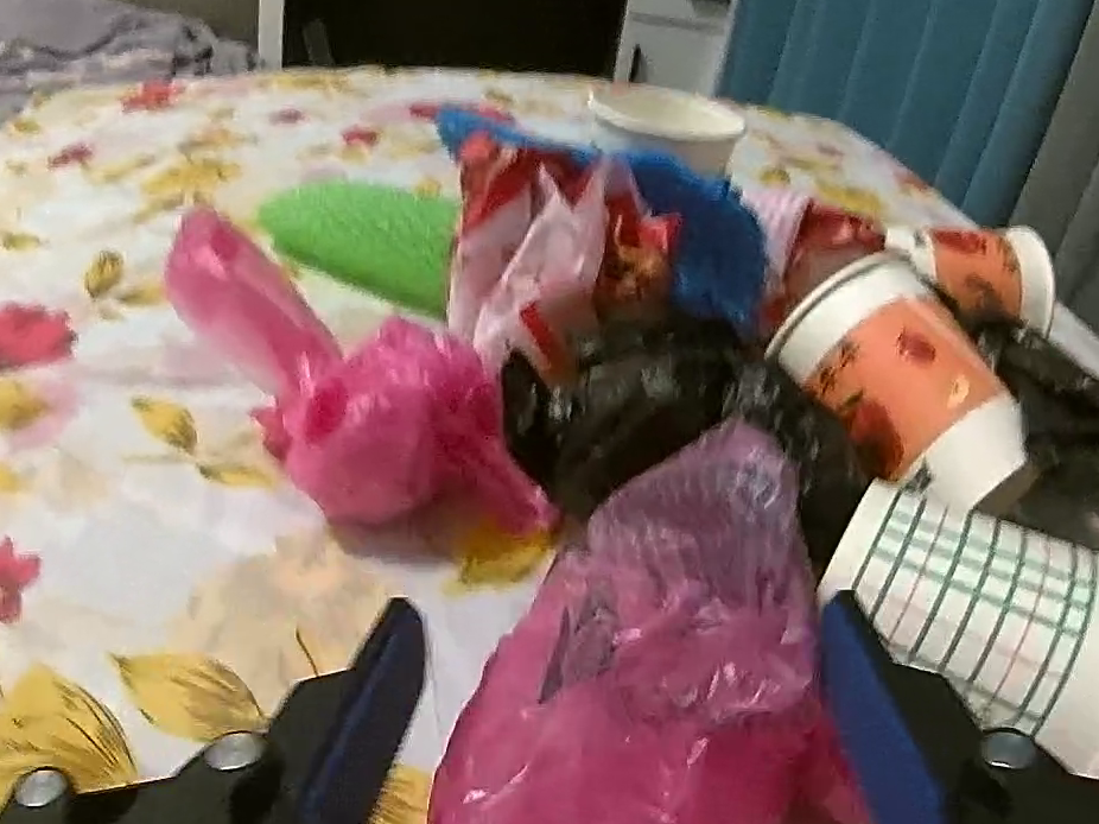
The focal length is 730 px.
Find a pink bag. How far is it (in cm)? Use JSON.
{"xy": [391, 426], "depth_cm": 16.5}
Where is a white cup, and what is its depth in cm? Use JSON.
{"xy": [1049, 635], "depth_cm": 12.9}
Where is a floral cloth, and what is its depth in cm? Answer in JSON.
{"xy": [21, 582], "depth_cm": 14.6}
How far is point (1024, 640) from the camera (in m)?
0.13
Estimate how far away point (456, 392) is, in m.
0.17
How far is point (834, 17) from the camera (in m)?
0.94
